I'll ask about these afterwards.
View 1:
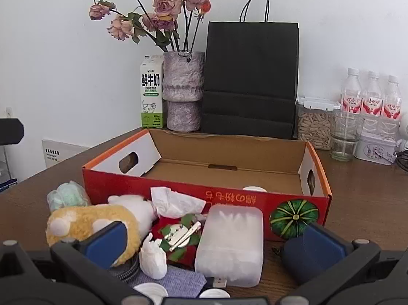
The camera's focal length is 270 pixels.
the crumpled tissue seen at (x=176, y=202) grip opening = 3.2 centimeters.
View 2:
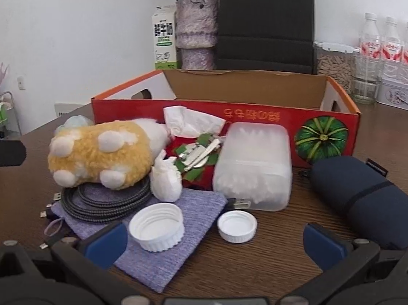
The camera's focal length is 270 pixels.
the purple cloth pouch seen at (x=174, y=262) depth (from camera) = 17.6 centimeters.
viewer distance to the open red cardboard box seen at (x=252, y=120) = 28.4 centimeters.
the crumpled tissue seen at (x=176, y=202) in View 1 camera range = 30.8 centimeters.
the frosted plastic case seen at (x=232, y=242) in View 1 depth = 25.6 centimeters.
